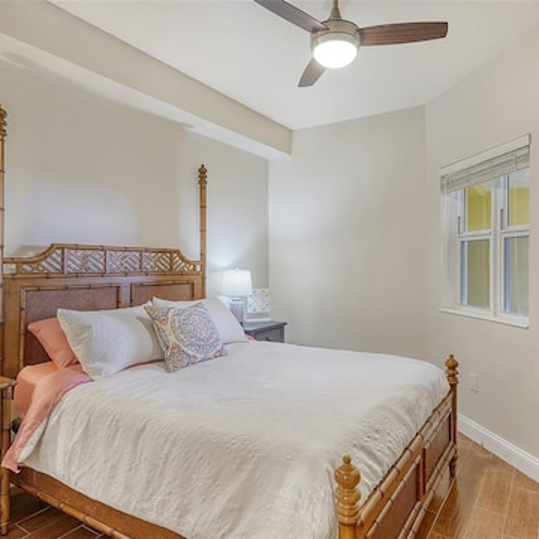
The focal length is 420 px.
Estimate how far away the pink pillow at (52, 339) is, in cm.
243.9
